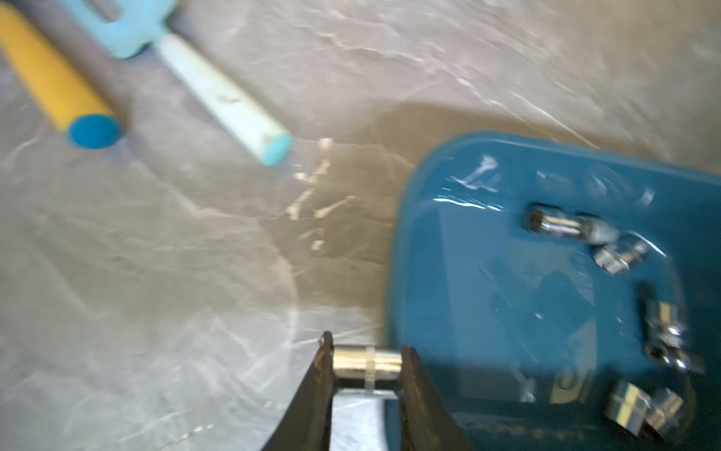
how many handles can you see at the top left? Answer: there are two handles.
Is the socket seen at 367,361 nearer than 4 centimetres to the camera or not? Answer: No.
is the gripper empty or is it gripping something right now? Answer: it's gripping a shiny metal piece.
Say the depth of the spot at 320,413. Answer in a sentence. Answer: The spot at 320,413 sits about 7.0 centimetres away.
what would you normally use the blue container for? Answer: holding or storing things
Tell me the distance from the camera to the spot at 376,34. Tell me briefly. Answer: Close to 20.1 centimetres.
